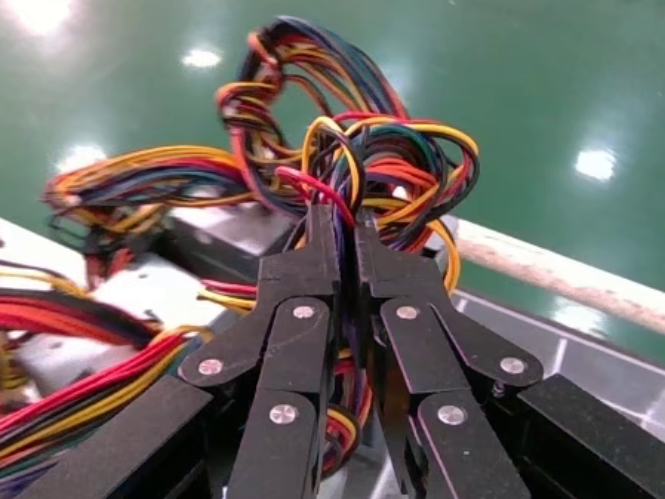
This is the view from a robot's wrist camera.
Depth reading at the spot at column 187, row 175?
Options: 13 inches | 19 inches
13 inches

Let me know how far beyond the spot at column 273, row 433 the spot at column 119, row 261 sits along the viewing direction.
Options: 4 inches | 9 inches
9 inches

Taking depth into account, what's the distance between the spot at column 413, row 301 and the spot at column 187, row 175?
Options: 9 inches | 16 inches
9 inches

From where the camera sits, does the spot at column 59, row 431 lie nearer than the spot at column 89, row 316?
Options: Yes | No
Yes

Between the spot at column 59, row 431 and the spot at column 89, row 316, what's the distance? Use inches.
3 inches

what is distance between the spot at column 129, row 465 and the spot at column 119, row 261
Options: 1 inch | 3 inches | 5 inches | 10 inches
10 inches

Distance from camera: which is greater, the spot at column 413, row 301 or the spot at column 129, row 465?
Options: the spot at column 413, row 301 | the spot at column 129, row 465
the spot at column 413, row 301

